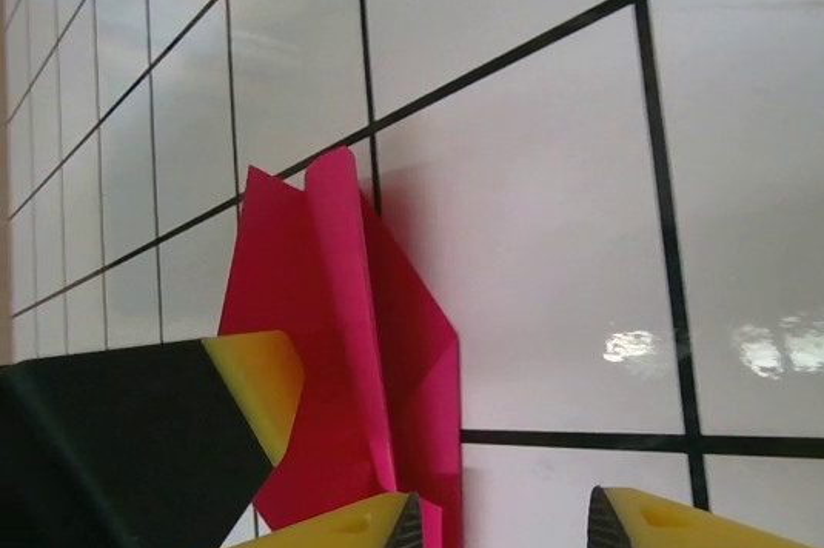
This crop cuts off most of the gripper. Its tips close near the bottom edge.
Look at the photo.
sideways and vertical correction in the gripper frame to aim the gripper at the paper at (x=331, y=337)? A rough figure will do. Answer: Left by 5 cm / down by 2 cm.
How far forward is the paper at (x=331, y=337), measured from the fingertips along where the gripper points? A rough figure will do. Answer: About 9 cm.
